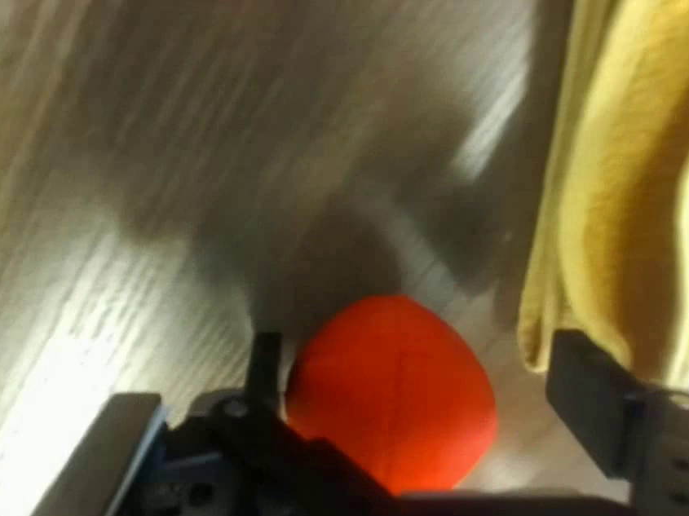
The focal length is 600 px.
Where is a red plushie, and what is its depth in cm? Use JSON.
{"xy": [396, 392], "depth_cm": 13.8}
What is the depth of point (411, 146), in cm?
13.3
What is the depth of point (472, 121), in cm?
13.2
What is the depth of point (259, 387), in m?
0.13
